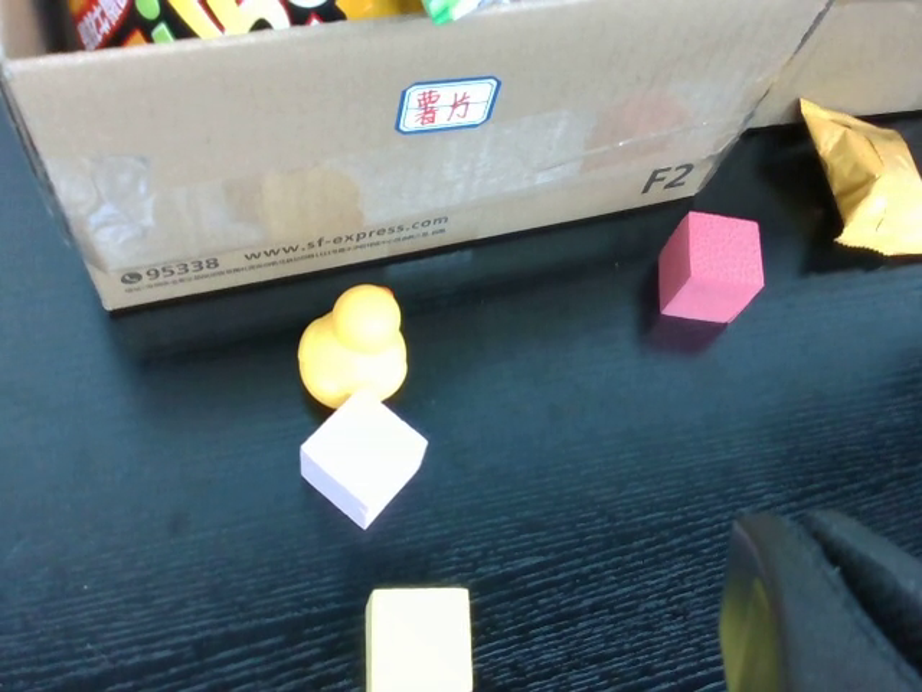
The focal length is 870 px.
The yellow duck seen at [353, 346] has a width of 0.05 metres.
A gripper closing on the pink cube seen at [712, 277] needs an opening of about 0.05 metres.
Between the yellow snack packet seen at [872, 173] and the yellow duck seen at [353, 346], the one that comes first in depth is the yellow duck.
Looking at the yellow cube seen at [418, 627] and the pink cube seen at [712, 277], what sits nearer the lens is the yellow cube.
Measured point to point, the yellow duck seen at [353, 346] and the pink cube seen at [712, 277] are 0.18 metres apart.
